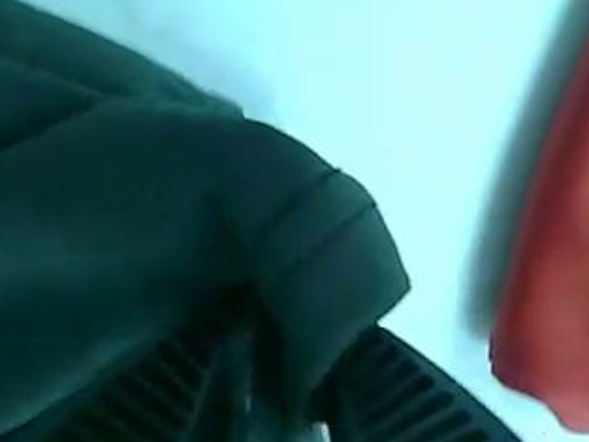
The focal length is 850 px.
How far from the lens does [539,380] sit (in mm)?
177

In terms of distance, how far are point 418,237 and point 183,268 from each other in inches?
2.43

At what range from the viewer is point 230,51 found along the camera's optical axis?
0.572 feet

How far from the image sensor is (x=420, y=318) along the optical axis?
7.61 inches

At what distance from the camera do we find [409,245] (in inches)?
7.38

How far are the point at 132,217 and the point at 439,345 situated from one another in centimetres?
8.3

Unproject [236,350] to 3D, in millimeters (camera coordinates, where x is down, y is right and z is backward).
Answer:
(18, -8, -121)

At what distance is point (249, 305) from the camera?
0.129 m

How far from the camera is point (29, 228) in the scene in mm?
152

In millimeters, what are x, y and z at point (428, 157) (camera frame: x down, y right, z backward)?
(-14, 29, -181)

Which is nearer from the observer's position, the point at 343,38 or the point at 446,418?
the point at 446,418

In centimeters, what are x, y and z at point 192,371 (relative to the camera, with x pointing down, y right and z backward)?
(2.0, -1.3, -11.2)

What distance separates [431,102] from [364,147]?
1.7cm

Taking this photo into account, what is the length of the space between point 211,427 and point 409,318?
0.091 meters

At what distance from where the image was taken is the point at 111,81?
170mm

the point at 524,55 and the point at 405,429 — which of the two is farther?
the point at 524,55

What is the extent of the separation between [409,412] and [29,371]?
3.22 inches

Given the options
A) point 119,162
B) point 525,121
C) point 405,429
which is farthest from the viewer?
point 525,121

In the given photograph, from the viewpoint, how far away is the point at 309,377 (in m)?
0.119

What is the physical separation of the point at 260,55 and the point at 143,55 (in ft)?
0.078

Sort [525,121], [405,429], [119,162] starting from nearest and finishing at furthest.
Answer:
[405,429], [119,162], [525,121]

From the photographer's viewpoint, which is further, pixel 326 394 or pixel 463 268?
pixel 463 268

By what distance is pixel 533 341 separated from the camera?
0.176 metres
